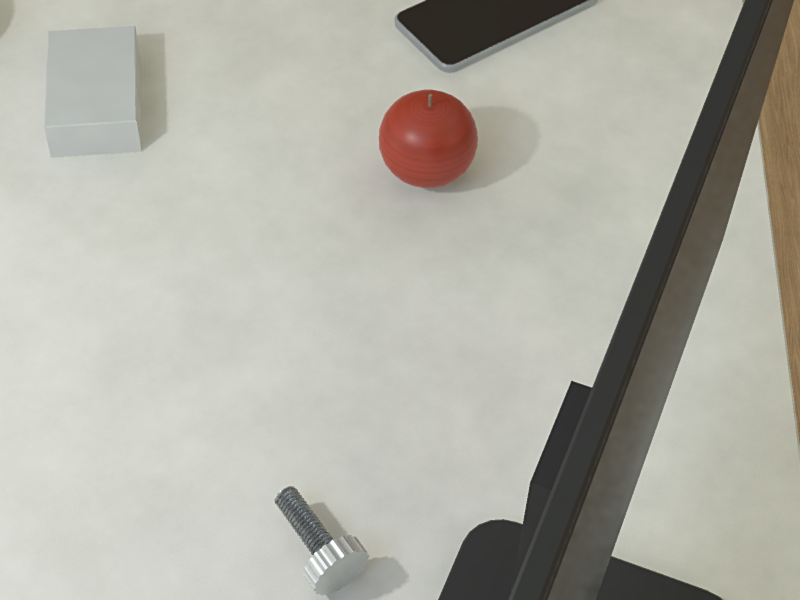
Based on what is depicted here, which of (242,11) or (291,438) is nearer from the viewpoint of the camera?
(291,438)

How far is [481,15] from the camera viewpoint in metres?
1.19

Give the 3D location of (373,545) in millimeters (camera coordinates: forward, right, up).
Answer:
(903, -16, -149)

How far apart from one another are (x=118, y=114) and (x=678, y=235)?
704mm

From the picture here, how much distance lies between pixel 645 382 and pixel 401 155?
1.794ft

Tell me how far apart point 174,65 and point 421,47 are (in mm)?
193

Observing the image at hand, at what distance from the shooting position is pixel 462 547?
0.89 metres

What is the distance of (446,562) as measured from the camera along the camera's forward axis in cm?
89.7

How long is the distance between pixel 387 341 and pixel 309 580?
19.5 cm

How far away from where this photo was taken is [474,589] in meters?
0.88

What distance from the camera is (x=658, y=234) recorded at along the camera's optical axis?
448 millimetres

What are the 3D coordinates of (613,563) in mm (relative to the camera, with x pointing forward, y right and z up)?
(888, 127, -157)

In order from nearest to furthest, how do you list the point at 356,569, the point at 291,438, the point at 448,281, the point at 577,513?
the point at 577,513 < the point at 356,569 < the point at 291,438 < the point at 448,281

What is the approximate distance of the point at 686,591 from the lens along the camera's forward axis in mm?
878

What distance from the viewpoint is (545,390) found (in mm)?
977

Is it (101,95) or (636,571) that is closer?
(636,571)

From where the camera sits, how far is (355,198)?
1078 mm

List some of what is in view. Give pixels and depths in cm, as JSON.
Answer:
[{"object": "box", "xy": [93, 91], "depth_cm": 109.4}]
